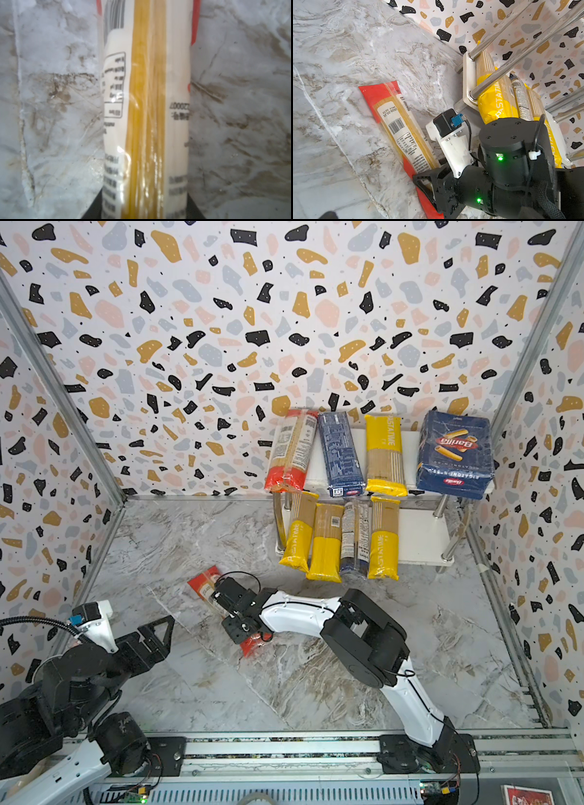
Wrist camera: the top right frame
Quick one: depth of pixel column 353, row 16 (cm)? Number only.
45.7
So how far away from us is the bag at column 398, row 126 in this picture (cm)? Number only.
35.4
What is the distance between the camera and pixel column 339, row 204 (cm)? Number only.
25.7
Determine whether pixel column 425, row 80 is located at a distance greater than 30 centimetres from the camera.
yes
